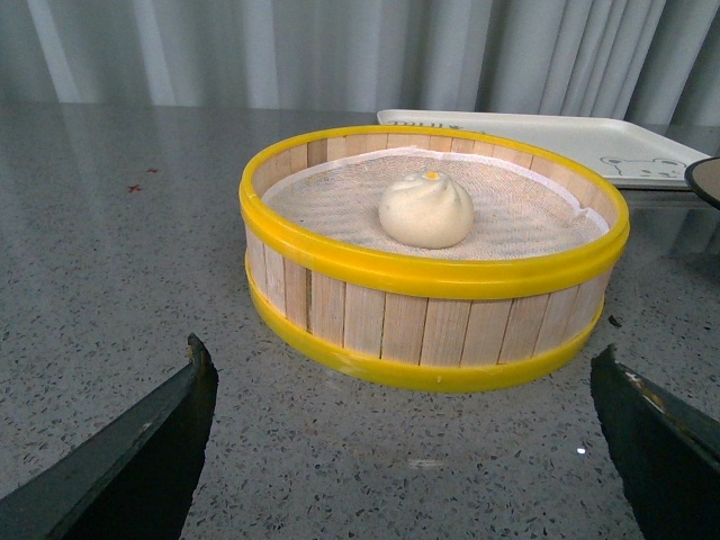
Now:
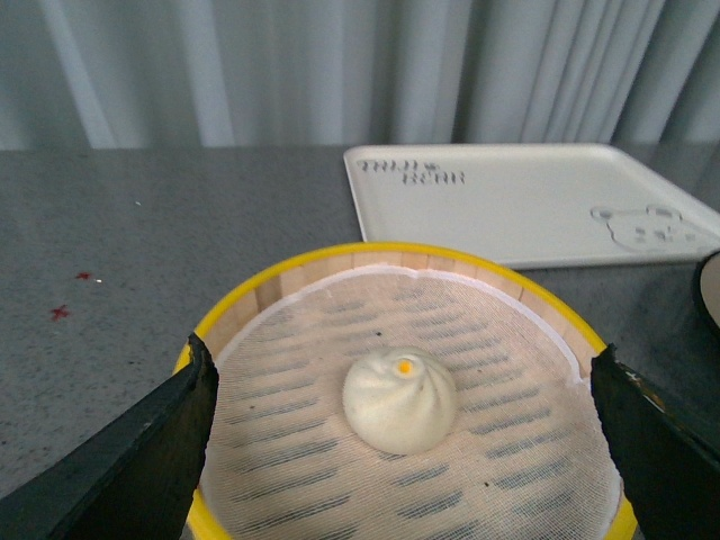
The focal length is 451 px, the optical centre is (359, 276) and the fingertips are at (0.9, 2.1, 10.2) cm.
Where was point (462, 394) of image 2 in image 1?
[479, 224]
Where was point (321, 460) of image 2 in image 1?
[360, 245]
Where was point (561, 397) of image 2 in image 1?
[565, 232]
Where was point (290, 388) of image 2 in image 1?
[333, 214]
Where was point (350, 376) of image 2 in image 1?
[385, 190]
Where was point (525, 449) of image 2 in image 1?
[531, 253]
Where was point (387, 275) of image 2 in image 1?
[416, 157]
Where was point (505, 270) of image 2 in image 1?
[518, 143]
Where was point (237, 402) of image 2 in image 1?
[289, 217]
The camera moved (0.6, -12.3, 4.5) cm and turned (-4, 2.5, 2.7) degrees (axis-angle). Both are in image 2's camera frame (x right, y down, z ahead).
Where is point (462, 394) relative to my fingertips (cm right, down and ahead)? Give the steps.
In image 1: (479, 224)
Lens distortion: small
With the camera's turn undone = (479, 224) rotated by (4, -2.5, -2.7) degrees = (456, 187)
Disparity in y = 187 - 394 = -207 px
Pixels from centre = 187 - 276 = -89 px
Depth = (focal length * move down - pixels from centre * move ahead) / disparity = (451 * (-12.3) - (-89) * 4.5) / (-207) = (-5547.3 - (-400.5)) / (-207) = -5146.8 / (-207) = 24.9 cm
Right of the camera = (x - centre x) * depth / focal length = (462 - 359) * 24.9 / 451 = 5.7 cm
Down from the camera = (y - centre y) * depth / focal length = (394 - 276) * 24.9 / 451 = 6.5 cm
Offset = (right, down, depth) - fingertips = (5.7, 6.5, 24.9) - (0.9, 2.1, 10.2) = (4.8, 4.4, 14.7) cm
Between the fingers? no
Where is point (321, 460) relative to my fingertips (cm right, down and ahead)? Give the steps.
In image 1: (360, 245)
Lens distortion: small
With the camera's turn undone = (360, 245) rotated by (4, -2.5, -2.7) degrees = (338, 214)
Disparity in y = 214 - 460 = -246 px
Pixels from centre = 214 - 276 = -62 px
Depth = (focal length * move down - pixels from centre * move ahead) / disparity = (451 * (-12.3) - (-62) * 4.5) / (-246) = (-5547.3 - (-279)) / (-246) = -5268.3 / (-246) = 21.4 cm
Right of the camera = (x - centre x) * depth / focal length = (321 - 359) * 21.4 / 451 = -1.8 cm
Down from the camera = (y - centre y) * depth / focal length = (460 - 276) * 21.4 / 451 = 8.7 cm
Offset = (right, down, depth) - fingertips = (-1.8, 8.7, 21.4) - (0.9, 2.1, 10.2) = (-2.7, 6.6, 11.2) cm
Between the fingers? no
